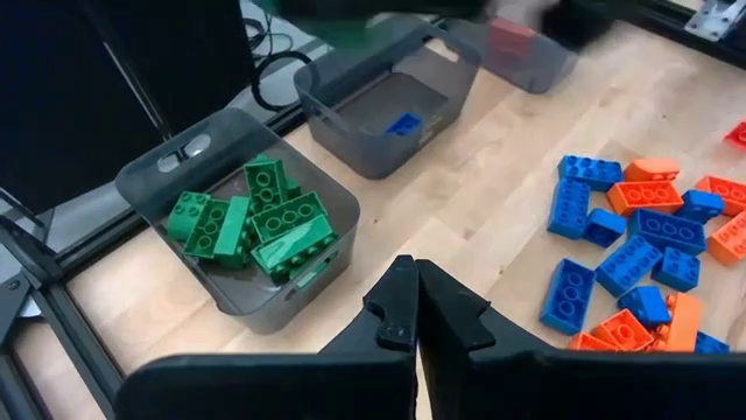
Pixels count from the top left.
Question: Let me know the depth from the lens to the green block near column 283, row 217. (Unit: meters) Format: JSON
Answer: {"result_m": 0.337}

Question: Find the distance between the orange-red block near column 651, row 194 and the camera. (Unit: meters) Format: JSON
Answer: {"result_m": 0.406}

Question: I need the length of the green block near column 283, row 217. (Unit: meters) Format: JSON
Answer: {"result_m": 0.064}

